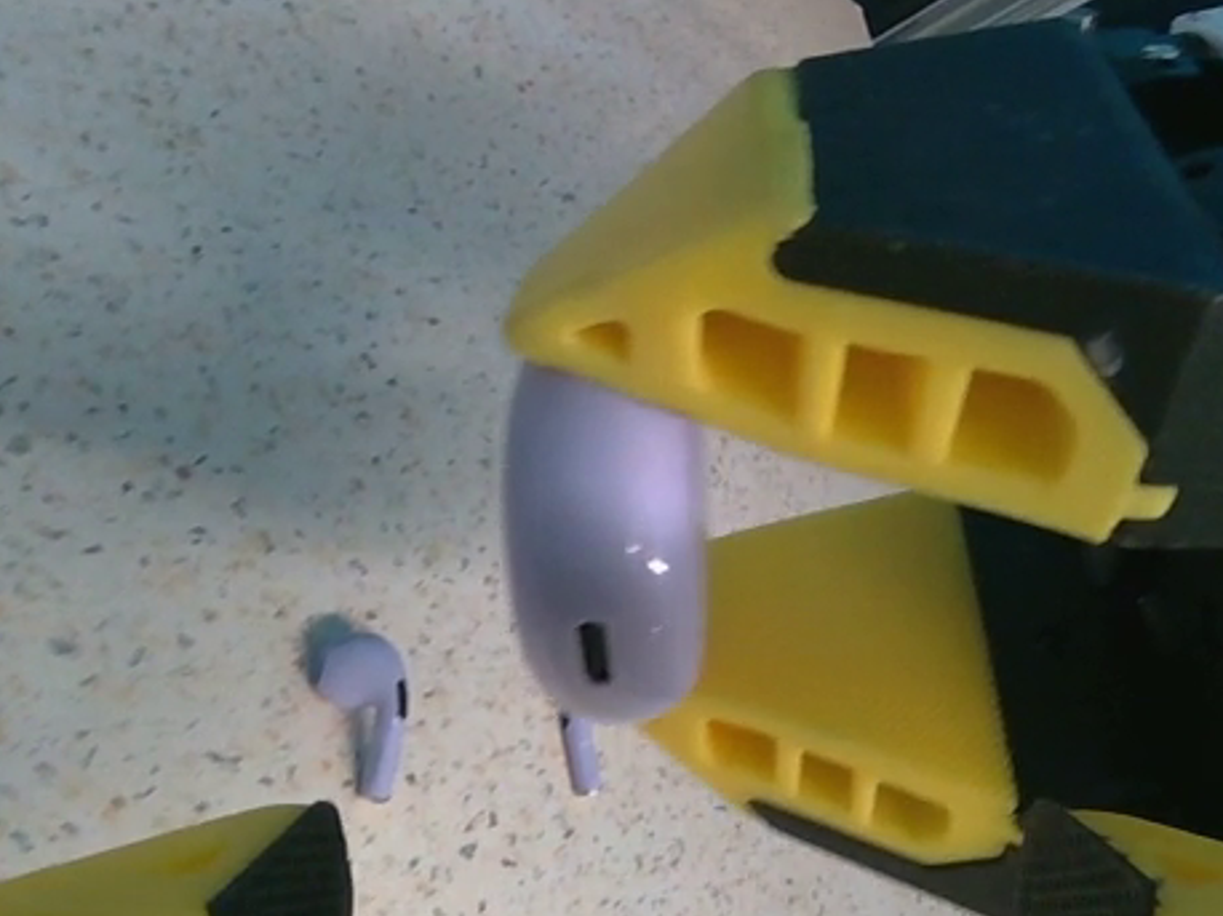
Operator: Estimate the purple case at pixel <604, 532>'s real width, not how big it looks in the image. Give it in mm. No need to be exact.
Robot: 20
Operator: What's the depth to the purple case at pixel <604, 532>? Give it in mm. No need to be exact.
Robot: 104
